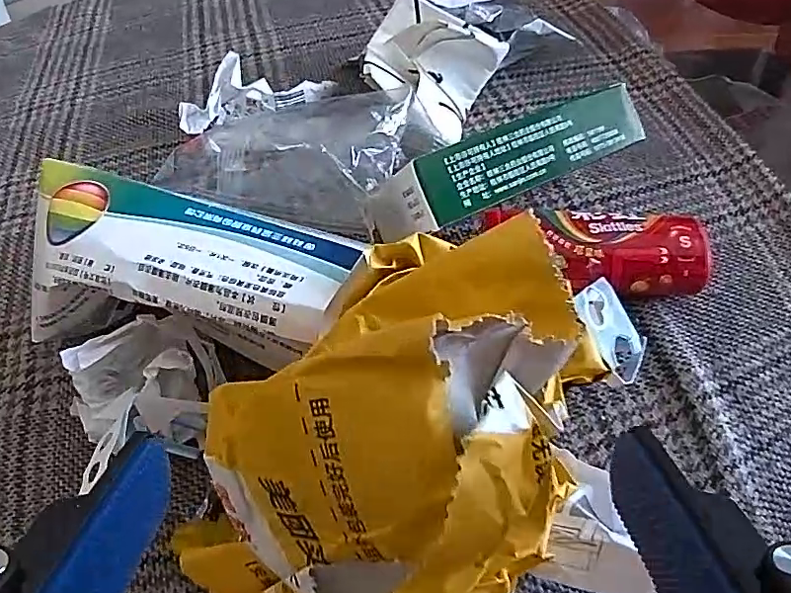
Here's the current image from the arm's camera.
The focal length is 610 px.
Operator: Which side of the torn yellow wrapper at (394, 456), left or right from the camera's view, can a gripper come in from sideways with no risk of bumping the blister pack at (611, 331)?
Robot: Left
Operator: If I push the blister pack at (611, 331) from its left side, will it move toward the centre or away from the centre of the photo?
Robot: Away from the centre
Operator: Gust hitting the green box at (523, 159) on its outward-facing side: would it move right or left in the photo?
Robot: Left
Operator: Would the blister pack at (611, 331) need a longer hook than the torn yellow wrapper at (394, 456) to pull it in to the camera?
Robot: Yes
